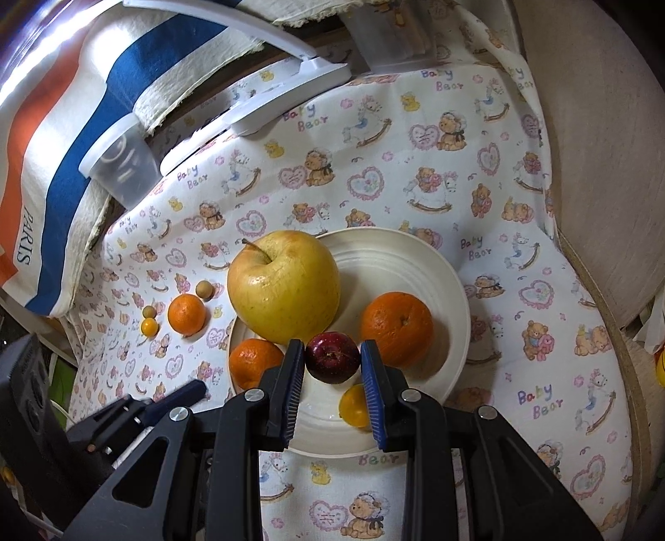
Which of the two, point (486, 390) or point (417, 145), is further from the camera?
point (417, 145)
Can you see whether point (306, 122) or point (339, 356) is farther from the camera?
point (306, 122)
From the camera, how far is point (378, 171) in centimetres? Just the number.
22.3
I need to know which of point (353, 90) and point (477, 472) is farther from the camera.
point (353, 90)
Say how far point (306, 122) is from point (477, 472). (in centimetres) Just the number.
24.9
